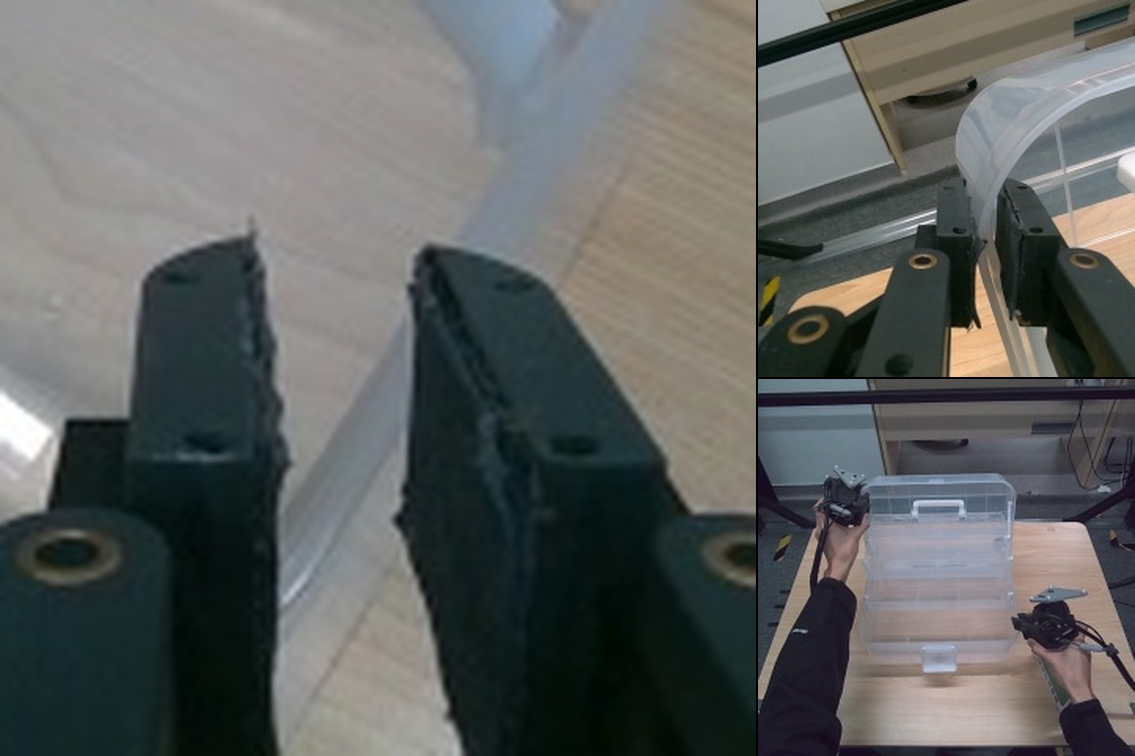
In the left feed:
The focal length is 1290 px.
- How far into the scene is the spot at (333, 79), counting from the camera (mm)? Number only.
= 252
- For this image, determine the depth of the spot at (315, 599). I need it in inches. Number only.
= 8.2
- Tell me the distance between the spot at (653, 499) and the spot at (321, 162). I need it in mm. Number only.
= 174
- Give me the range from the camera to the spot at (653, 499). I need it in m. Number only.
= 0.079
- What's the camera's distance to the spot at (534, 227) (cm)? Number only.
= 23.5
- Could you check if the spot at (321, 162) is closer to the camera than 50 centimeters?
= Yep
